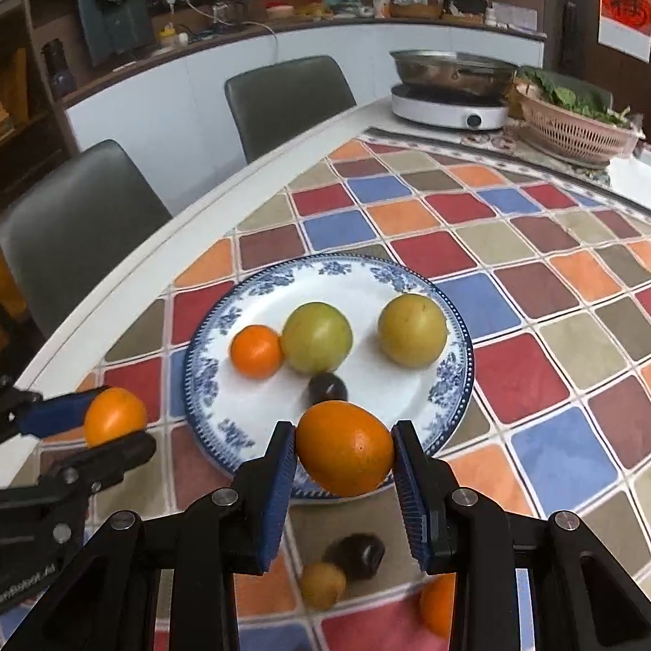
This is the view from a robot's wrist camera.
> I'm wondering whether the small yellow fruit @ (412, 321) is less wide than 70 millimeters.
A: No
B: Yes
B
> Tell me the distance from the camera to the dark fruit @ (324, 388).
A: 656 millimeters
B: 221 millimeters
C: 1131 millimeters
D: 381 millimeters
B
> How far away from the viewer does the small yellow fruit @ (412, 321) sit?
A: 133 millimeters
B: 373 millimeters
C: 223 millimeters
C
